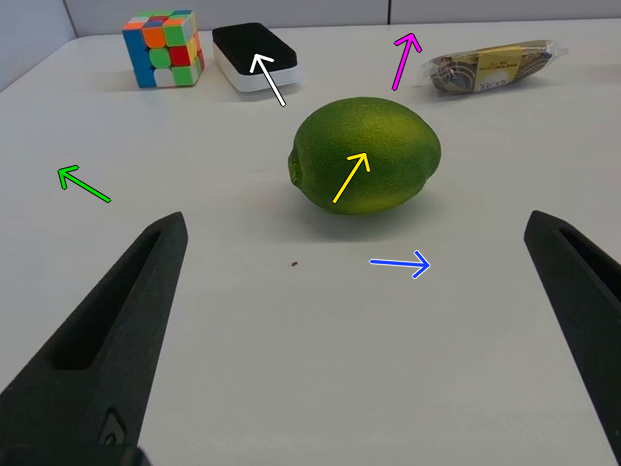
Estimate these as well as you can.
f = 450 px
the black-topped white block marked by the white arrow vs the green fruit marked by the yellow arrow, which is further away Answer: The black-topped white block
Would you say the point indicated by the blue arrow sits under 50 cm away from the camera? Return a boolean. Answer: True
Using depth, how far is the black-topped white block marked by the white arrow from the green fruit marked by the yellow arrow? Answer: Approx. 23.8 cm
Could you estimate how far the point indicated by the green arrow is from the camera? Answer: Approx. 34.2 cm
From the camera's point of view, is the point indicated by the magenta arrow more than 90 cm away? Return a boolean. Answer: False
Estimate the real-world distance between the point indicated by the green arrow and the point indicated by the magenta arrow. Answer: Approx. 41.6 cm
